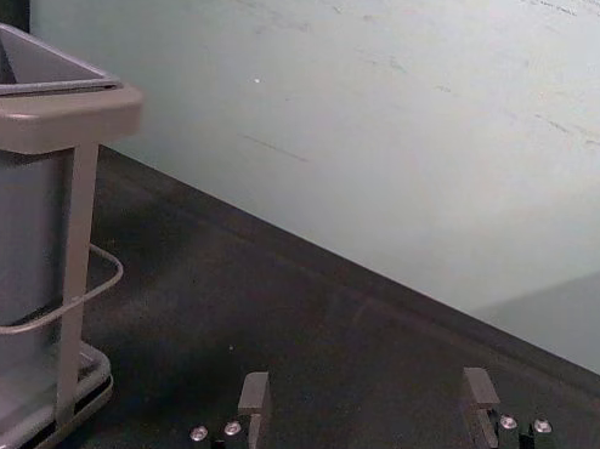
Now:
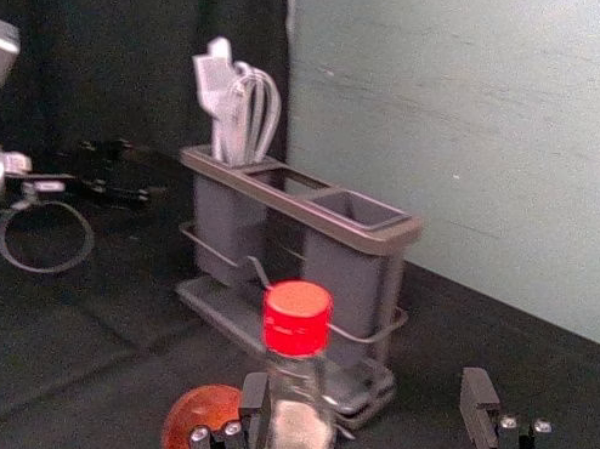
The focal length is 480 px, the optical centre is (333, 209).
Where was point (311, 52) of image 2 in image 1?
out of view
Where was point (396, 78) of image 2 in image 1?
out of view
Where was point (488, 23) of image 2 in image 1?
out of view
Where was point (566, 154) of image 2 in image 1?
[383, 64]
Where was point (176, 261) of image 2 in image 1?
out of view
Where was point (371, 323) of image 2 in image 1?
[42, 291]
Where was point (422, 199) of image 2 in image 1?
[213, 106]
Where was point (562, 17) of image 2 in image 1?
out of view
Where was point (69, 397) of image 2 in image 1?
out of view
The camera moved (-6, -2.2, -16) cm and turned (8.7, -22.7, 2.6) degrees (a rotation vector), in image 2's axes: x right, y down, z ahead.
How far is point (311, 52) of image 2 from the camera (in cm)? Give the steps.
Match in image 1: out of view, so can't triangulate
Depth ≈ 102.3 cm
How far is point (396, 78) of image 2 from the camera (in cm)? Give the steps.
Match in image 1: out of view, so can't triangulate
Depth ≈ 91.2 cm
